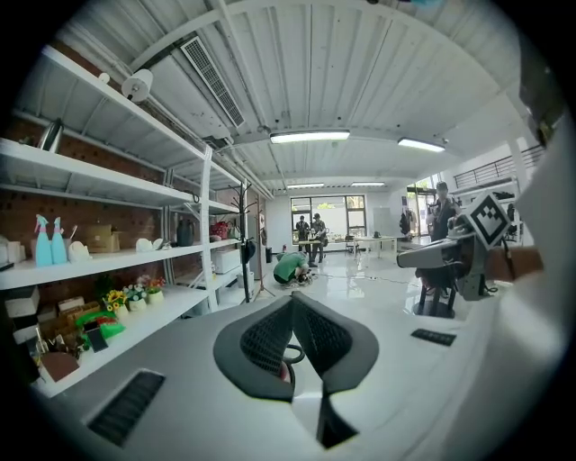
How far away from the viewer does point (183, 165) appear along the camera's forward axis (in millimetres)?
1136

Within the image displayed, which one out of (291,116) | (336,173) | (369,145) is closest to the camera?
(291,116)

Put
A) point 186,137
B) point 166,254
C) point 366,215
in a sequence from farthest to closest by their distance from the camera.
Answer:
point 366,215 > point 186,137 > point 166,254

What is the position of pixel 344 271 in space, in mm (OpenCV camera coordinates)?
(1372, 1053, 3178)

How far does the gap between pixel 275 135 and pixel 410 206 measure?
6.675m

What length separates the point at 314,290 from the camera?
90.68 inches

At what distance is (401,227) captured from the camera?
16.599ft

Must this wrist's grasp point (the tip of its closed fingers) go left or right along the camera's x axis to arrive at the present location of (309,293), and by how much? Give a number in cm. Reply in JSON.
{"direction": "right", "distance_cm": 33.4}

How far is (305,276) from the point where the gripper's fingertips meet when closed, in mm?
2690

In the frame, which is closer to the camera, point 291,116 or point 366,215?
point 291,116

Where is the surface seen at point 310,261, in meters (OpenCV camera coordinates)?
(0.665, 0.996, 4.109)

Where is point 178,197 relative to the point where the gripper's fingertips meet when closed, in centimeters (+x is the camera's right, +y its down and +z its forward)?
(-80.3, -28.3, 68.9)

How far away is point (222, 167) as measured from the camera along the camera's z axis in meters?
2.431

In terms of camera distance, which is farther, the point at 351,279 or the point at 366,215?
the point at 366,215

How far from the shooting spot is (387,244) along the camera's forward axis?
5225 mm

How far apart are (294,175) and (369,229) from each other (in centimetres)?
381.1

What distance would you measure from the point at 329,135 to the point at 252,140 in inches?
50.40

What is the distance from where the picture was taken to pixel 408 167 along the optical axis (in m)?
3.216

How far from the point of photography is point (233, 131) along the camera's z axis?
6.421 ft

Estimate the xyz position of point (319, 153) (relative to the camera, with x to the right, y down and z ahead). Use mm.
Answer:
(716, -1798, 2905)

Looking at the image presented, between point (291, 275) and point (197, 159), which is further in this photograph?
point (291, 275)

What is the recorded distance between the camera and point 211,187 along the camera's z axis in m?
1.936

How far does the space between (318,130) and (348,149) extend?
148.2cm

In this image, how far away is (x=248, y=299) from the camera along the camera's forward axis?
1558 mm

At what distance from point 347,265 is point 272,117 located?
3.877m

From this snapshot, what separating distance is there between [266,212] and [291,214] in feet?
3.252

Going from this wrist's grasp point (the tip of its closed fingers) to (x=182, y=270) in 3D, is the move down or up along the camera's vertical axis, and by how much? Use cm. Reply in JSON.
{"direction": "down", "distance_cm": 47.4}
